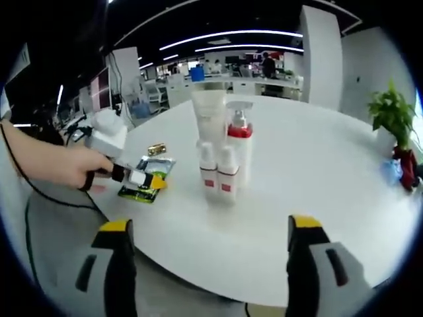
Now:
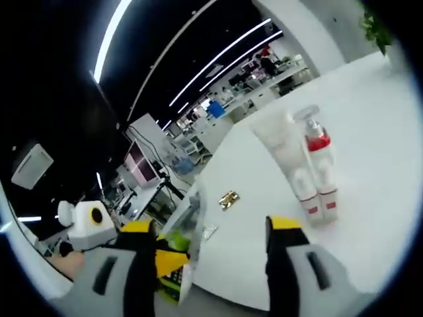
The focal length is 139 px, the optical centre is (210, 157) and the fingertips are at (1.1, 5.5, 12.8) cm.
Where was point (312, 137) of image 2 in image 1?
[235, 125]
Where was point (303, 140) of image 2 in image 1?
[228, 124]
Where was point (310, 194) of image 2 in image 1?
[210, 166]
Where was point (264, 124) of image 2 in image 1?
[203, 96]
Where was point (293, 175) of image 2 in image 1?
[201, 143]
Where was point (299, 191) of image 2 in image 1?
[201, 159]
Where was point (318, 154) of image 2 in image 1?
[235, 140]
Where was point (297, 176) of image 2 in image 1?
[203, 145]
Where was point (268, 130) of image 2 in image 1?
[203, 102]
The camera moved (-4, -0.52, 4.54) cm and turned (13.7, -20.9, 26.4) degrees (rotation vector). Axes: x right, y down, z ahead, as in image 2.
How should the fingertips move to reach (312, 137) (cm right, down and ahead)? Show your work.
Match in image 1: (235, 125)
Lens distortion: too large to triangulate
Depth by eye ~ 14.3 cm
Right of the camera ~ 13.3 cm
Down from the camera ~ -2.6 cm
Offset = (right, down, depth) - fingertips = (13.3, -2.6, 14.3) - (1.1, 5.5, 12.8) = (12.2, -8.1, 1.5) cm
Would the fingertips close on that exact spot? no
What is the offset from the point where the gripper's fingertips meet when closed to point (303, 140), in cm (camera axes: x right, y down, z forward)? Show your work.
Match in image 1: (228, 124)
Lens distortion: too large to triangulate
Depth by eye ~ 15.8 cm
Right of the camera ~ 12.8 cm
Down from the camera ~ -2.4 cm
Offset = (right, down, depth) - fingertips = (12.8, -2.4, 15.8) - (1.1, 5.5, 12.8) = (11.7, -7.9, 3.0) cm
Would the fingertips close on that exact spot? no
